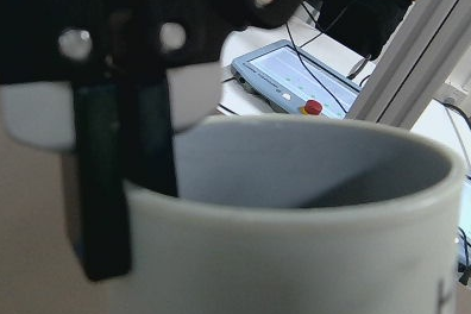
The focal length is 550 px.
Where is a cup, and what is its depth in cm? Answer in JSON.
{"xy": [301, 255], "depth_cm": 10.1}
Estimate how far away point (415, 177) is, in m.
0.148
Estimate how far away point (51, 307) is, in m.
0.412
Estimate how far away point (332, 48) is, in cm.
125.6
